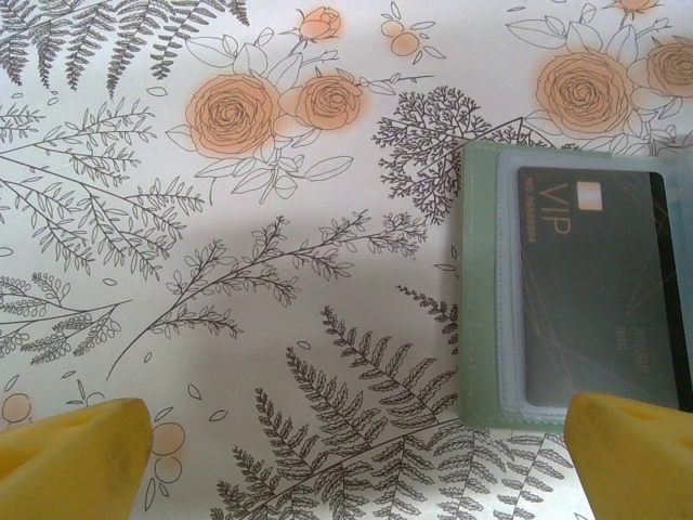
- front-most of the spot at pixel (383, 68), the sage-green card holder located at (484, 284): sage-green card holder located at (484, 284)
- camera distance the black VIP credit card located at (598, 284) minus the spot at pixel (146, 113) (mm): -33
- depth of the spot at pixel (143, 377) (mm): 153
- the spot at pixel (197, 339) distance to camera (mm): 156
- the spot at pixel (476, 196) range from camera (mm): 162
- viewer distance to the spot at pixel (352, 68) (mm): 181
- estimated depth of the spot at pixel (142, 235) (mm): 166
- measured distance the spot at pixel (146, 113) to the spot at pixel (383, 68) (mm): 104
